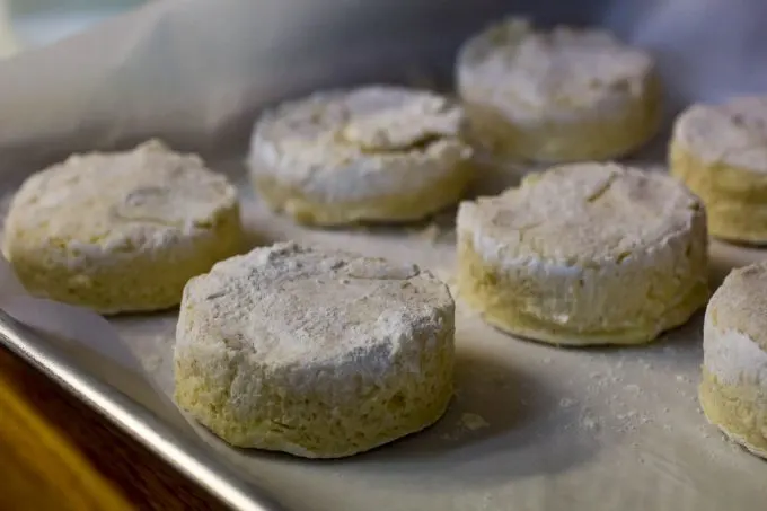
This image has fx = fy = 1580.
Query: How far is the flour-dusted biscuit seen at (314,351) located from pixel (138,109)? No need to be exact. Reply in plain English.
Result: Around 167 millimetres.
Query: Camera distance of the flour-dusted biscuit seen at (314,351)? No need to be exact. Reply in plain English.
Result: I'd estimate 359 millimetres.
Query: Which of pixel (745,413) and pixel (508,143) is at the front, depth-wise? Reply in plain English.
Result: Should be pixel (745,413).
